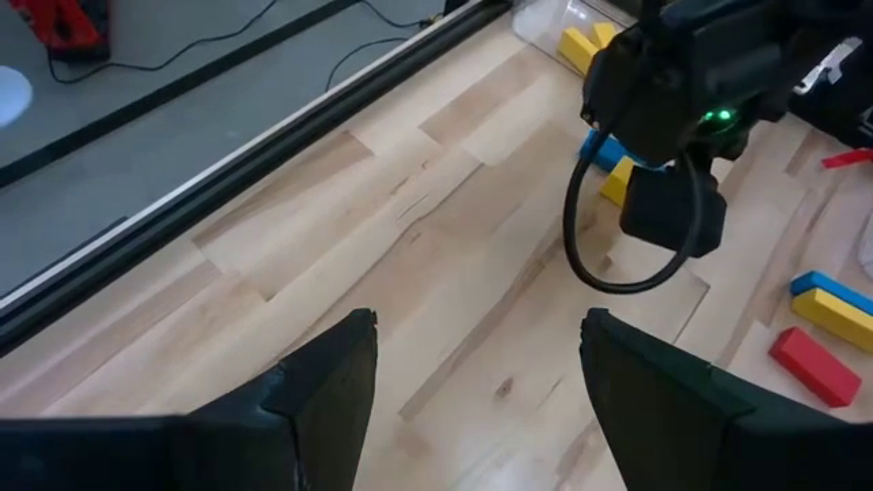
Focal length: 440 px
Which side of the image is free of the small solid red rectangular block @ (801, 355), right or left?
left

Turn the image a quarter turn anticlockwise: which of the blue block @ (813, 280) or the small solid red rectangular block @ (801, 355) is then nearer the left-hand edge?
the blue block

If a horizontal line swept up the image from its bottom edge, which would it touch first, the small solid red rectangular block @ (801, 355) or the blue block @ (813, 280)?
the small solid red rectangular block

